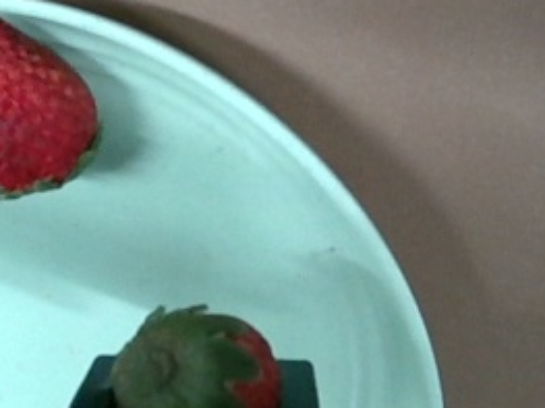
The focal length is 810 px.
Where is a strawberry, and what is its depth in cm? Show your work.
Pixel: (197, 400)
Opposite edges: (115, 400), (280, 400)
Apparent size = 280 - 115 = 165 px
Actual size ~ 2.9 cm
Distance from the camera = focal length * actual size / apparent size = 810 * 2.9 / 165 = 14.2 cm
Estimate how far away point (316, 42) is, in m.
0.173
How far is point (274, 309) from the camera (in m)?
0.194
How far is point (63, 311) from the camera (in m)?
0.208
